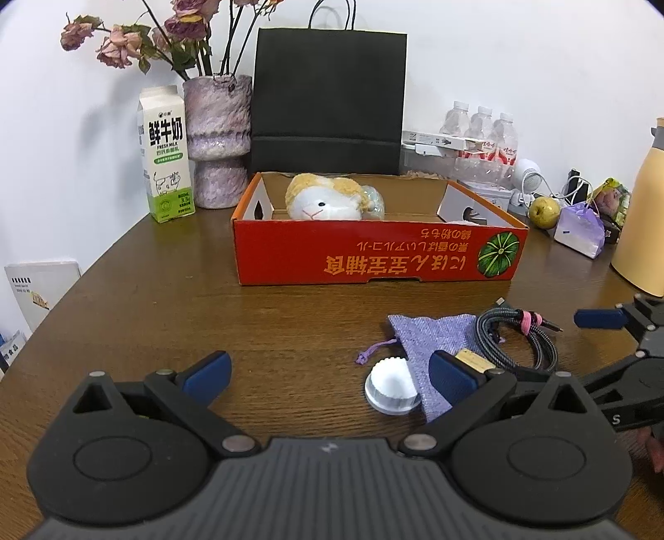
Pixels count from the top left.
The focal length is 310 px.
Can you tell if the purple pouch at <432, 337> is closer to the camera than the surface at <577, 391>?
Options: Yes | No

No

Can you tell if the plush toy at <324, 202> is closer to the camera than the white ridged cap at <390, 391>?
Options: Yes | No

No

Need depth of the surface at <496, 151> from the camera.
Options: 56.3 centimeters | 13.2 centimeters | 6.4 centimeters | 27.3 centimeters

56.3 centimeters

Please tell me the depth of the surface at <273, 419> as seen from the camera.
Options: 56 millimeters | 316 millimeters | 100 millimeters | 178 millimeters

178 millimeters

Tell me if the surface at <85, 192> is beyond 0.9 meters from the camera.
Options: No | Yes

No

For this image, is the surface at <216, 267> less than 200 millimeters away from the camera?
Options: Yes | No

No

